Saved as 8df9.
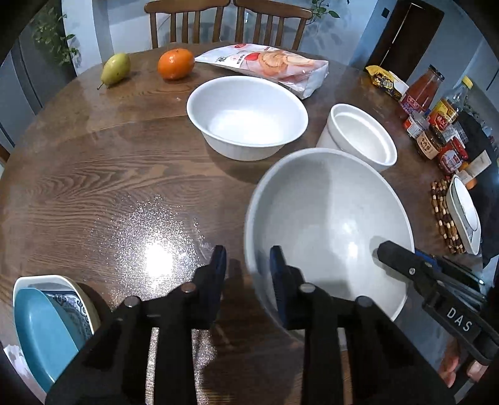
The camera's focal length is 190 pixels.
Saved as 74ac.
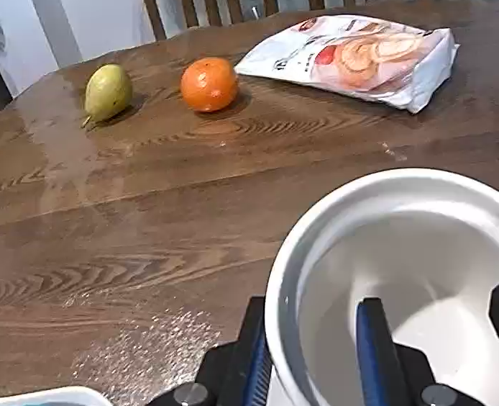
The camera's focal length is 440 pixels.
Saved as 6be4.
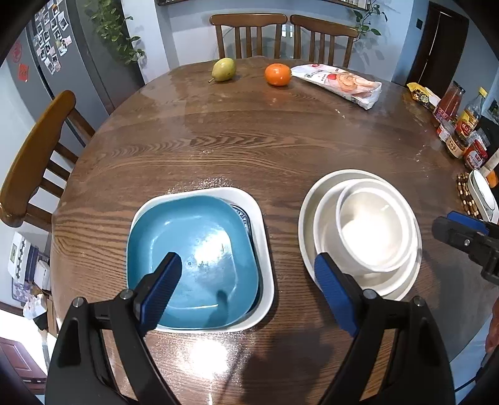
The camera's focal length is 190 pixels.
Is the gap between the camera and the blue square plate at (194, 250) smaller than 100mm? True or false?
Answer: false
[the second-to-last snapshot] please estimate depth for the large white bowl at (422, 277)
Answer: 140mm.
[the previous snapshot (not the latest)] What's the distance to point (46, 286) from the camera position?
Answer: Approximately 350mm.
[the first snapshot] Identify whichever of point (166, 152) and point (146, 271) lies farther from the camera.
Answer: Point (166, 152), by depth.
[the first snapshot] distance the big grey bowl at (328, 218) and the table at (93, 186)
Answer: About 239mm apart.
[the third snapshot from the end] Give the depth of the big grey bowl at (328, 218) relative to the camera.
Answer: I'd say 160mm.
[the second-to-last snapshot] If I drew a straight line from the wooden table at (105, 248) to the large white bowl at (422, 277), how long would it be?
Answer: About 290mm, straight-line.
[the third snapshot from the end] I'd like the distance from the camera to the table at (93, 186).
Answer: Approximately 154mm.
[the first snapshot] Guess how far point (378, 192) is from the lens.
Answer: It's 140mm away.
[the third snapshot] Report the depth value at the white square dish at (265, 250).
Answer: Roughly 176mm from the viewpoint.
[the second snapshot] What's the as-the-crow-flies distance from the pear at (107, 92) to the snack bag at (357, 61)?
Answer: 275mm
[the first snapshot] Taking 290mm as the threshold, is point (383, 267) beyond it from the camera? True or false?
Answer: false
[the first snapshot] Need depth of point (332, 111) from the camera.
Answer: Somewhere near 159mm.
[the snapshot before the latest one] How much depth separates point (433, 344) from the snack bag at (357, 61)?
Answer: Roughly 266mm.
